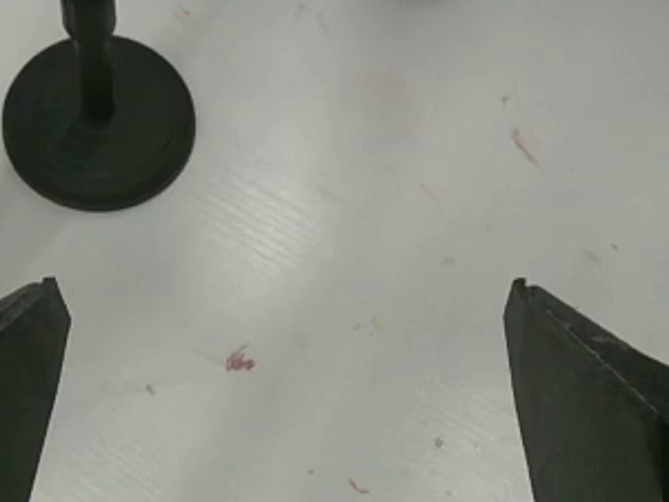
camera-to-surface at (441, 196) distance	54cm
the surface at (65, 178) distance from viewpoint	48cm
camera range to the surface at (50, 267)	48cm
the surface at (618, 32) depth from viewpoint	61cm
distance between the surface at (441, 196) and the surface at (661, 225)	15cm
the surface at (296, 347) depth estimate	49cm
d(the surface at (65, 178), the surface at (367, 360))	20cm
